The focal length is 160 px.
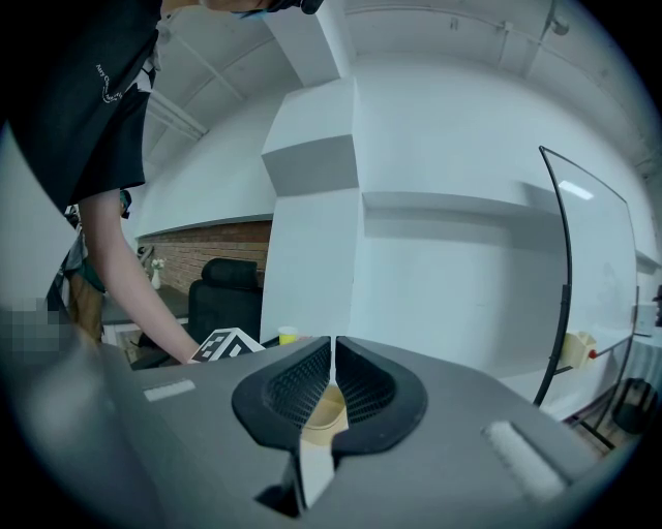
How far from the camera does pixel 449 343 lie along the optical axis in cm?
54.8

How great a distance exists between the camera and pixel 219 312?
0.723 metres

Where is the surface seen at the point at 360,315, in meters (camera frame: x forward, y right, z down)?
(0.656, 0.118, 0.232)

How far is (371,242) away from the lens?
0.700 metres

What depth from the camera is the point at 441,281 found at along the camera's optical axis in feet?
1.945

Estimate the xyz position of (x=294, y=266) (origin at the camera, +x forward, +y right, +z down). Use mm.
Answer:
(618, -158, 13)

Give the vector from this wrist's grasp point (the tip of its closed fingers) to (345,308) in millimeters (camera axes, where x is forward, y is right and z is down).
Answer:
(432, 52, 109)

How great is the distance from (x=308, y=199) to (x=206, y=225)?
101.0cm

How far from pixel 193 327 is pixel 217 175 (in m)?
1.153

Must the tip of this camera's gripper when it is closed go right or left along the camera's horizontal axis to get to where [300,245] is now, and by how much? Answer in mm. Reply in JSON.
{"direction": "left", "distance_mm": 127}

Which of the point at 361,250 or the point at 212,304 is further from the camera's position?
the point at 212,304

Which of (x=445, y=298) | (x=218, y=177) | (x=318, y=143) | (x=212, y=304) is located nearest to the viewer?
(x=318, y=143)

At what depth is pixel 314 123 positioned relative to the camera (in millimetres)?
502

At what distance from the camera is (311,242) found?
608 millimetres

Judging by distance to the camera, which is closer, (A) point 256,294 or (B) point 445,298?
(B) point 445,298

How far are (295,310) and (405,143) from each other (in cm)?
85.6

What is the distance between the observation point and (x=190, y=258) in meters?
1.120

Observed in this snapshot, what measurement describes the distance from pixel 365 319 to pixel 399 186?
1.909 feet

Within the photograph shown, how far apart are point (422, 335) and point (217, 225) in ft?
4.925

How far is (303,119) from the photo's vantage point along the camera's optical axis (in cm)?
52.6

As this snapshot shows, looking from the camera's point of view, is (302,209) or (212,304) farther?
(212,304)

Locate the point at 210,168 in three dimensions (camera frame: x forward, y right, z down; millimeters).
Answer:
(1075, -1123, -859)

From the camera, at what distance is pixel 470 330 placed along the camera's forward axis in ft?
1.721

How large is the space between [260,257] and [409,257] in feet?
2.651

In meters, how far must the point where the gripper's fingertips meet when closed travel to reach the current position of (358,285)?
0.507

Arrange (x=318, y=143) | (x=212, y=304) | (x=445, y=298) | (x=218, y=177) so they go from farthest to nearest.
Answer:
(x=218, y=177) > (x=212, y=304) > (x=445, y=298) > (x=318, y=143)

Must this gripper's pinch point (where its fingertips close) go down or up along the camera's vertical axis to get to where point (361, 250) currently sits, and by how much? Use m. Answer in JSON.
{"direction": "up", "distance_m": 0.102}
